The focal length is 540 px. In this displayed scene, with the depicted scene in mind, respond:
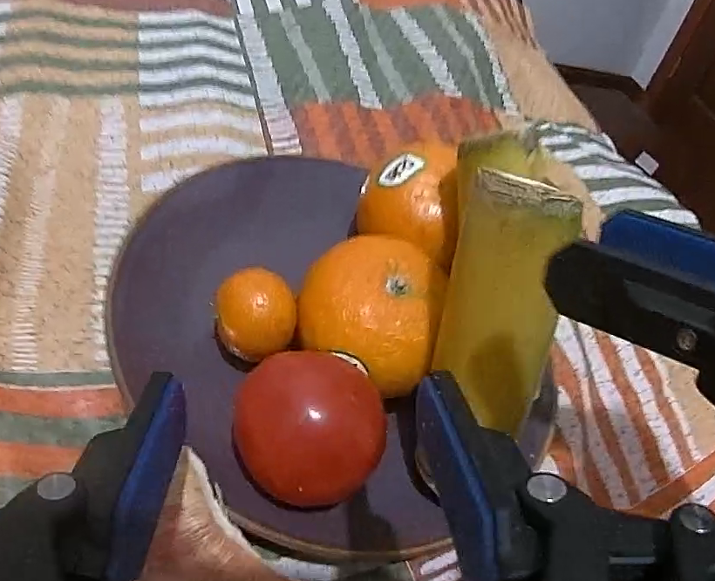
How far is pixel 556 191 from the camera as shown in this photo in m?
0.156

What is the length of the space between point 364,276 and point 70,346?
0.115 metres

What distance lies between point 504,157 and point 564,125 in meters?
0.291

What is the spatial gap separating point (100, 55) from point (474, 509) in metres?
0.346

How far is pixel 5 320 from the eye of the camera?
7.05 inches

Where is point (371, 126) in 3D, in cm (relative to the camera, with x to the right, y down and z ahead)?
(1.0, -10.4, 33.2)

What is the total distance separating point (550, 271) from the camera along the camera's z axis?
0.395ft

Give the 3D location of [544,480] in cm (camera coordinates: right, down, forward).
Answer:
(3.2, 3.2, 8.2)

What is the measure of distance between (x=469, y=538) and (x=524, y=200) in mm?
107

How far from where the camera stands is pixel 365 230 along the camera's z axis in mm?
238

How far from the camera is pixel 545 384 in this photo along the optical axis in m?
0.232

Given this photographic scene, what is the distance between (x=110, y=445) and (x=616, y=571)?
0.294 ft

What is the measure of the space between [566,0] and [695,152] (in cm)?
79.1

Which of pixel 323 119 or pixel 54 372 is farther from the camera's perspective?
pixel 323 119

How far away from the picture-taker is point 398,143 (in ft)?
1.079

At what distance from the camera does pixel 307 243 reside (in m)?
0.245

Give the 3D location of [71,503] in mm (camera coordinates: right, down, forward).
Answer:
(-43, 34, 70)

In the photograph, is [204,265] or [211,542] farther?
[204,265]

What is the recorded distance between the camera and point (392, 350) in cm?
18.3

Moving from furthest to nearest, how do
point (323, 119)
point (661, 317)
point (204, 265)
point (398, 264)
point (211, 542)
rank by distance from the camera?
point (323, 119) > point (204, 265) > point (398, 264) > point (211, 542) > point (661, 317)

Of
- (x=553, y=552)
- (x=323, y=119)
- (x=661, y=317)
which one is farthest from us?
(x=323, y=119)

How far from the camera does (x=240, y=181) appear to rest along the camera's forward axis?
246mm

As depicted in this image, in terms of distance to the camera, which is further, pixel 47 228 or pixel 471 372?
pixel 47 228
